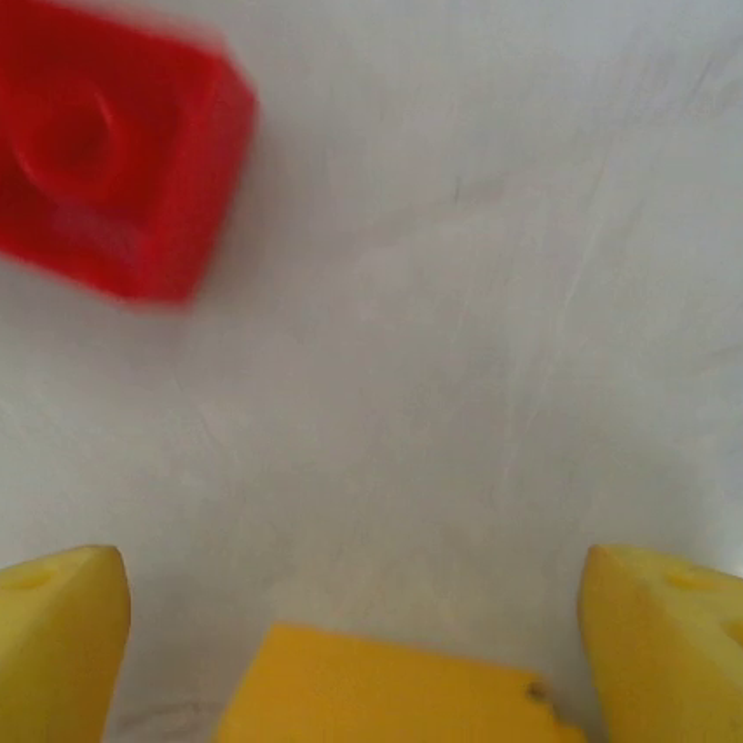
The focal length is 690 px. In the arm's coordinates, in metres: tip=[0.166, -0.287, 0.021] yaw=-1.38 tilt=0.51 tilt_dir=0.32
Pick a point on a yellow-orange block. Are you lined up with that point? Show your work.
Yellow-orange block: at (393, 691)
Going straight down, the gripper lands at: (355, 572)
Gap right in the picture ≈ 0.006 m
Gap up in the picture ≈ -0.011 m
Picture right, in the arm's axes = (cos(yaw), sin(yaw)) = (cos(-1.38), sin(-1.38)) = (0.190, -0.982)
Picture up, in the arm's axes = (-sin(yaw), cos(yaw)) = (0.982, 0.190)
Move = gap right * picture right + gap up * picture up = 0.006 * (0.190, -0.982) + (-0.011) * (0.982, 0.190) = (-0.010, -0.008) m
Goal = tip + move = (0.166, -0.287) + (-0.010, -0.008) = (0.156, -0.295) m
Length of the move = sqrt((-0.010)^2 + (-0.008)^2) = 0.013 m
Lined up (within 0.02 m)? 0.013 < 0.02, so yes
